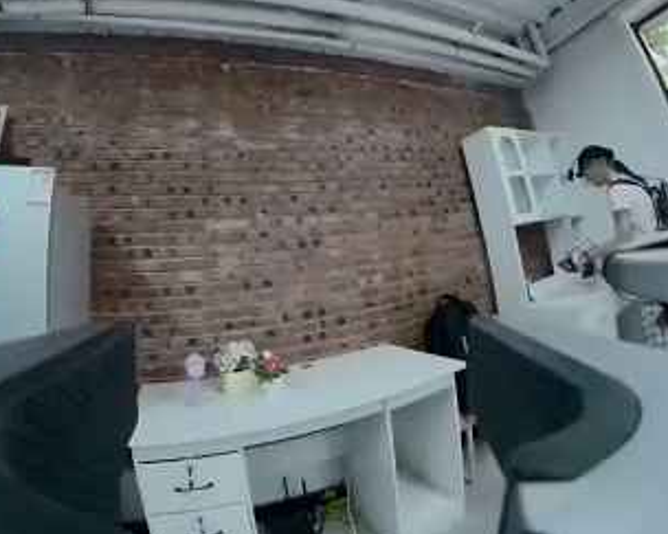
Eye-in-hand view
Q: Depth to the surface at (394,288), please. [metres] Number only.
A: 1.96
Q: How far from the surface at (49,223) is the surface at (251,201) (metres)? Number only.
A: 0.97
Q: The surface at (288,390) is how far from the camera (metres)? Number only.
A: 1.33
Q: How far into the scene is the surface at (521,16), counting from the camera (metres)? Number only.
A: 2.12
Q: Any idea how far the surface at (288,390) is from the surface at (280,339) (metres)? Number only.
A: 0.37
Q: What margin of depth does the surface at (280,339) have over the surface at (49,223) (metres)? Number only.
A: 0.89
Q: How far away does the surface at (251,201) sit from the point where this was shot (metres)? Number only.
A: 1.63
